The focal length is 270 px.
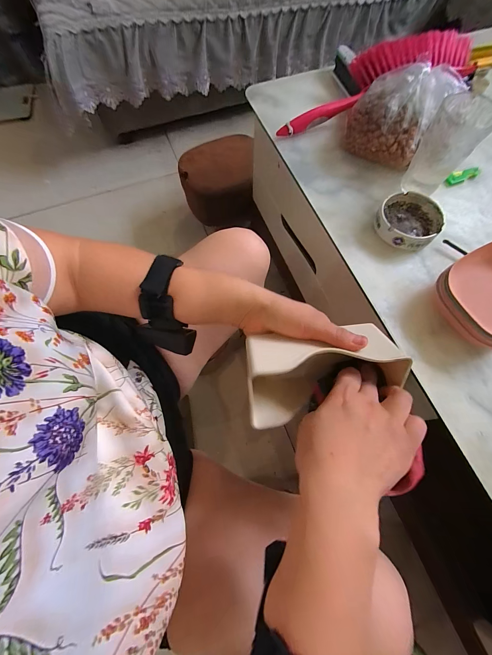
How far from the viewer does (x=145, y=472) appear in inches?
9.23

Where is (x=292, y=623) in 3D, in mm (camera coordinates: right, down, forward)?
(27, 170, 152)

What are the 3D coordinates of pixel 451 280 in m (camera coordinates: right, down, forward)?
(0.287, -0.066, 0.371)

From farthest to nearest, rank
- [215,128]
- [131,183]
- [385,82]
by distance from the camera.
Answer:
[215,128], [131,183], [385,82]

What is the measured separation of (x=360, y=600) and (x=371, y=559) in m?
0.02

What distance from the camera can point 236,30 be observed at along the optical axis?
910 millimetres

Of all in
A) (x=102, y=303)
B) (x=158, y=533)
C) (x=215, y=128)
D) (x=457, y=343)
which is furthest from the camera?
(x=215, y=128)

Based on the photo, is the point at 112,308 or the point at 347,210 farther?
the point at 347,210

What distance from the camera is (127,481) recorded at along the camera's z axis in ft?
0.75

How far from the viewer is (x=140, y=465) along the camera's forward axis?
23.6 centimetres

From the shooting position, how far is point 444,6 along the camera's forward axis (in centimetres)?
110.1

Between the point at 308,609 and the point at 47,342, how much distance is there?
0.24 m

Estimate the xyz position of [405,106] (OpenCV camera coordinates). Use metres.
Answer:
(0.263, -0.366, 0.440)

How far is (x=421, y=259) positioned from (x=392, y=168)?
18.7cm

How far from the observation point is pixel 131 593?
187 millimetres

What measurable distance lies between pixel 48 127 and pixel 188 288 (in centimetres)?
156.3

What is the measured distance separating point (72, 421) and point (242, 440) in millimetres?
639

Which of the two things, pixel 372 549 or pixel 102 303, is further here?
pixel 102 303

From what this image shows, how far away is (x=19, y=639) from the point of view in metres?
0.12

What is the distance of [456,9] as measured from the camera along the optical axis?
3.388 feet

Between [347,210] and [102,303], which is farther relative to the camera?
[347,210]

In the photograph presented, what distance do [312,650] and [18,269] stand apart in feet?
1.06

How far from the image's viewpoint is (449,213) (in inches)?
18.55
